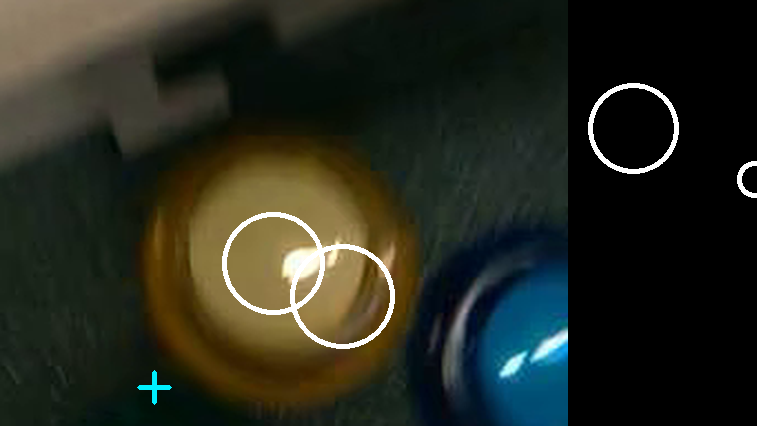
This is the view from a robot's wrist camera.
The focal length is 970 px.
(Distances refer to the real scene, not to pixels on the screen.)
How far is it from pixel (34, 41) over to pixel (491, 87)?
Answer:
10.9 centimetres
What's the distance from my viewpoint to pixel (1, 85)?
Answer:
22.7 centimetres
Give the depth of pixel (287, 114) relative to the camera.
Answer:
22.5 centimetres
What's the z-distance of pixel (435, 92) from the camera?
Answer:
22.7 centimetres
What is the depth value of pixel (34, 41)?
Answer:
22.9 centimetres
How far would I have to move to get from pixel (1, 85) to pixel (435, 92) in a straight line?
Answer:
10.3 centimetres
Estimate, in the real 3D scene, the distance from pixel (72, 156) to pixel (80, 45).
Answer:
2.8 centimetres
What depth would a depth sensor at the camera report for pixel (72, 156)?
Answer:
22.3 centimetres
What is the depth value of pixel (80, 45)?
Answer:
22.9 centimetres
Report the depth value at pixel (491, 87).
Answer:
22.7 centimetres
